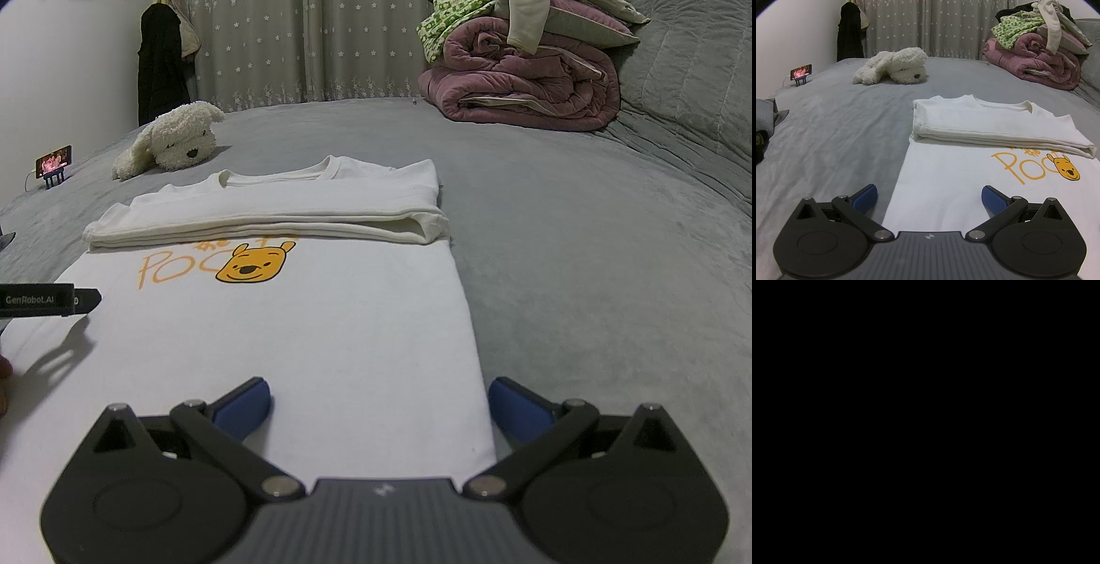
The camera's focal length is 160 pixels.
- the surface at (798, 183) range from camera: 14.0 cm
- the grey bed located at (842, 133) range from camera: 22.7 cm
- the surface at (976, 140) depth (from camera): 20.5 cm
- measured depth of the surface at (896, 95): 36.8 cm
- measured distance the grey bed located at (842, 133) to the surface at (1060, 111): 58.1 cm
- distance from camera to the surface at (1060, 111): 36.8 cm
